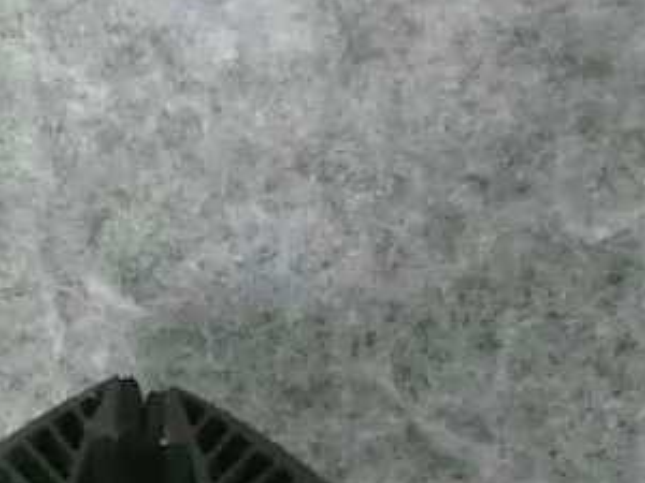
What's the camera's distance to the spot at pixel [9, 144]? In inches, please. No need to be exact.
6 inches

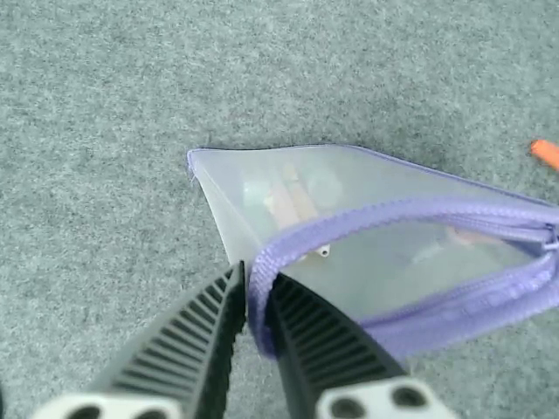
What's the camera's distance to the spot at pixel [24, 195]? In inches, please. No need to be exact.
10 inches

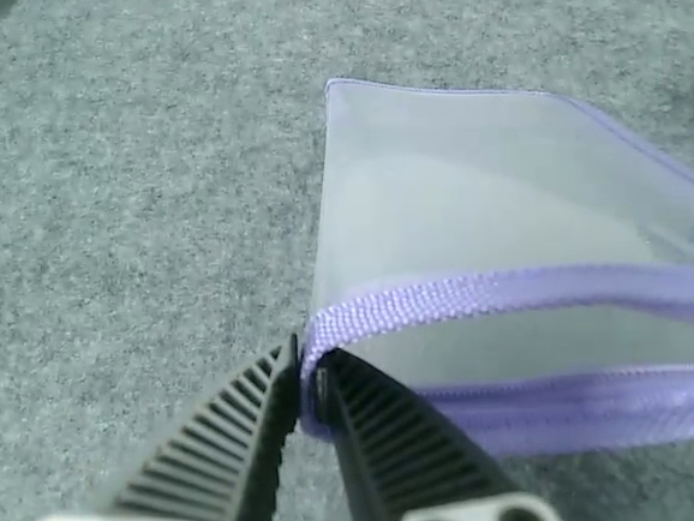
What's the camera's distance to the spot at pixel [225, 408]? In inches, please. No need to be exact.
4 inches

